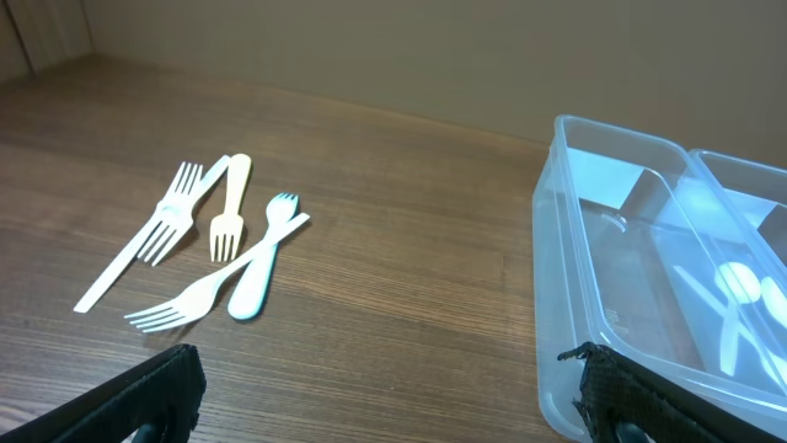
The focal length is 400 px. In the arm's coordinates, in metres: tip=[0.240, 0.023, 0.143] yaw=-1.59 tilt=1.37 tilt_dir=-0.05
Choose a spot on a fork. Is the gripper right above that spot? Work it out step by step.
Fork: pixel (187, 308)
Going straight down, the gripper lands: below the image
Error right in the image ≈ -0.121 m
Error up in the image ≈ 0.128 m
Image right, in the arm's axes = (cos(yaw), sin(yaw)) = (cos(-1.59), sin(-1.59)) = (-0.019, -1.000)
Image up, in the arm's axes = (-sin(yaw), cos(yaw)) = (1.000, -0.019)
Move = error right × image right + error up × image up = -0.121 × (-0.019, -1.000) + 0.128 × (1.000, -0.019) = (0.130, 0.119) m
New position = tip + move = (0.240, 0.023) + (0.130, 0.119) = (0.370, 0.142) m
Distance to move = √(0.130² + 0.119²) = 0.176 m
Lined up (within 0.02 m)? 0.176 ≥ 0.02, so no
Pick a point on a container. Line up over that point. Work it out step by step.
Container: pixel (654, 262)
Going straight down, the gripper lands: below the image
Error right in the image ≈ 0.296 m
Error up in the image ≈ 0.242 m
Image right, in the arm's axes = (cos(yaw), sin(yaw)) = (cos(-1.59), sin(-1.59)) = (-0.019, -1.000)
Image up, in the arm's axes = (-sin(yaw), cos(yaw)) = (1.000, -0.019)
Move = error right × image right + error up × image up = 0.296 × (-0.019, -1.000) + 0.242 × (1.000, -0.019) = (0.236, -0.301) m
New position = tip + move = (0.240, 0.023) + (0.236, -0.301) = (0.476, -0.278) m
Distance to move = √(0.236² + (-0.301)²) = 0.382 m
Lined up already (within 0.02 m)? 0.382 ≥ 0.02, so no
